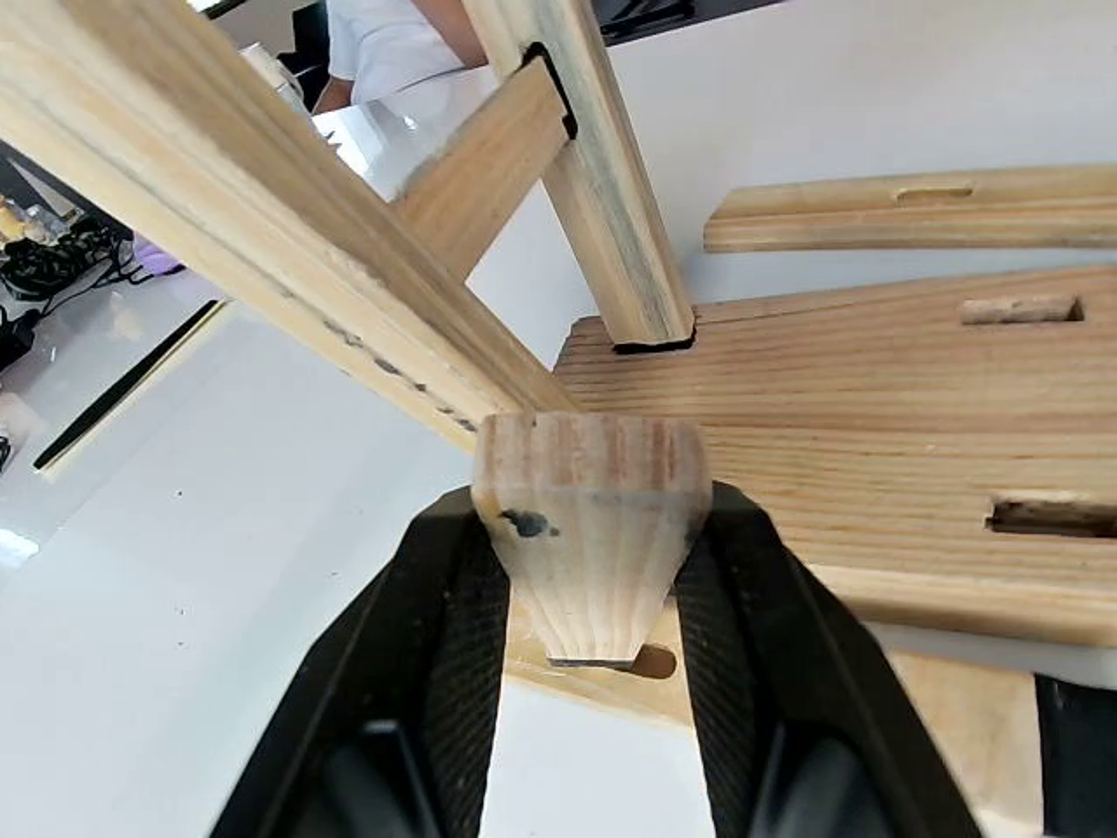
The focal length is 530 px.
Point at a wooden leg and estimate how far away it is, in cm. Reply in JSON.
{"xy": [599, 187], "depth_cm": 19.1}
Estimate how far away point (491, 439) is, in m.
0.073
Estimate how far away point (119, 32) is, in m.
0.066
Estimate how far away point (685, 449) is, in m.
0.072
